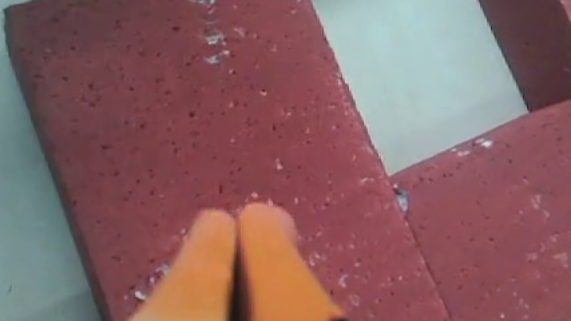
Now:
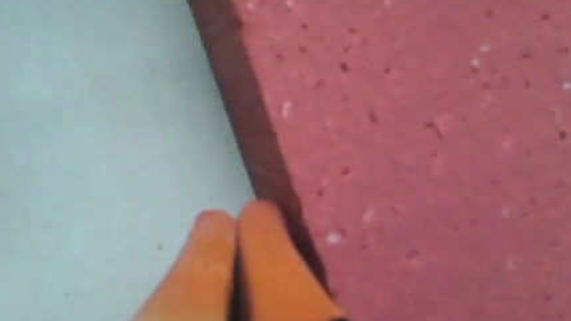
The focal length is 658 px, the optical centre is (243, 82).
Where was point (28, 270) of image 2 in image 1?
out of view
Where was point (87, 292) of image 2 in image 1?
out of view
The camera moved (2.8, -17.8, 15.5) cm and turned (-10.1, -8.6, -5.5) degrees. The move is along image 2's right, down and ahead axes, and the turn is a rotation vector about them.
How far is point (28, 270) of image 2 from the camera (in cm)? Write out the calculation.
Same point in image 1: out of view, so can't triangulate
Estimated depth ≈ 14.3 cm
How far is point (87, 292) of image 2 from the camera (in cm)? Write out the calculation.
Same point in image 1: out of view, so can't triangulate
Estimated depth ≈ 14.4 cm
